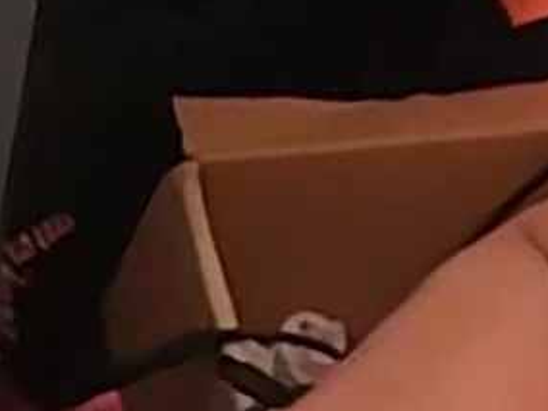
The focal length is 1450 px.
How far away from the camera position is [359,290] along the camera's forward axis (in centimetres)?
76.4

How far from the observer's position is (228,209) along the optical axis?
0.731 m

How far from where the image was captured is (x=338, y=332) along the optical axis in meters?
0.778

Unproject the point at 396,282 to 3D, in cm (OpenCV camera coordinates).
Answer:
(6.4, 4.0, 76.4)

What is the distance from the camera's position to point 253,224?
734 mm

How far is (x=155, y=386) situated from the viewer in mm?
616

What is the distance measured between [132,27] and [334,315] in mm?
385

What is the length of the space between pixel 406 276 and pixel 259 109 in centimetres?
11.7

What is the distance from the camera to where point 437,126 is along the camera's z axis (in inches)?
29.73

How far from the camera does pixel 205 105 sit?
766 mm

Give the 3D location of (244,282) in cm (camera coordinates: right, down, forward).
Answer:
(-1.6, 4.0, 75.9)

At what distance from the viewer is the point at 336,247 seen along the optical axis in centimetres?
74.9

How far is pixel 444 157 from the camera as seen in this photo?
72.6cm

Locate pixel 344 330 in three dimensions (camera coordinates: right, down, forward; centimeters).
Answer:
(3.7, 6.6, 77.6)
